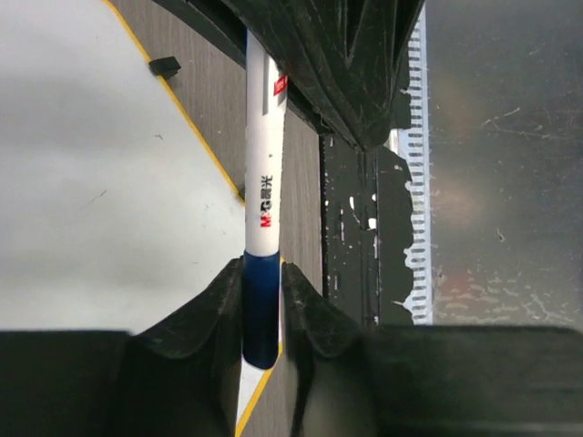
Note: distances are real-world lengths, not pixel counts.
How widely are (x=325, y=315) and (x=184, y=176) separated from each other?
10.53 inches

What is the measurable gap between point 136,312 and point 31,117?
14.1cm

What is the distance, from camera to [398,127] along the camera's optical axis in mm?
453

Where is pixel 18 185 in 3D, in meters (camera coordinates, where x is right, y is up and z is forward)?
(-0.157, 0.019, 0.216)

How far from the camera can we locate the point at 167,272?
278mm

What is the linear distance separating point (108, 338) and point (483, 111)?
528mm

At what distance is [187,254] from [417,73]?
1.103 feet

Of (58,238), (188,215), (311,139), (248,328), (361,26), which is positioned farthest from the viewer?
(311,139)

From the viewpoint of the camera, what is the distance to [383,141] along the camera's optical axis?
0.416 ft

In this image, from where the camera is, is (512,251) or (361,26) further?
(512,251)

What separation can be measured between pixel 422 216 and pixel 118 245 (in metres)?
0.337

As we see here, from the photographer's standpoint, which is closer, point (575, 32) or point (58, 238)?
point (58, 238)

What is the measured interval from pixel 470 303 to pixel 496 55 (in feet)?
0.983

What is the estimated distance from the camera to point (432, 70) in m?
0.463

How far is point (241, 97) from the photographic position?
409mm

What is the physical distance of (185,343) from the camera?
6.9cm

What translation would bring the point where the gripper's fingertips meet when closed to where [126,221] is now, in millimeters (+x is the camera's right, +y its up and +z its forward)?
(-103, 17, 117)

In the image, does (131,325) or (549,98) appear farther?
(549,98)

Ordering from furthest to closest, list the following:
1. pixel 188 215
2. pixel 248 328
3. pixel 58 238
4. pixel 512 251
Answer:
pixel 512 251 > pixel 188 215 > pixel 58 238 > pixel 248 328

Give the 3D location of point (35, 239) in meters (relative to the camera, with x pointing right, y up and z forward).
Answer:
(-0.145, -0.012, 0.212)

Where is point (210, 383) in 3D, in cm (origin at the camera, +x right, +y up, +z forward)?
(-1.4, -2.9, 6.8)

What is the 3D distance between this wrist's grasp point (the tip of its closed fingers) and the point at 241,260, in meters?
0.013

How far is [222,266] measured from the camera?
0.328 metres

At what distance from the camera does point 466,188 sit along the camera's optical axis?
0.477m

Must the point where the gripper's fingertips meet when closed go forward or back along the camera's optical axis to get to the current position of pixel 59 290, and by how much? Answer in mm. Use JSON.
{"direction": "forward", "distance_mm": 63}

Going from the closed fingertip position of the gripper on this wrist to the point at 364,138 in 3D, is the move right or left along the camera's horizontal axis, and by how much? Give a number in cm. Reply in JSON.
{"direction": "right", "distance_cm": 3.3}

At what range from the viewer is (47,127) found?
24.5 centimetres
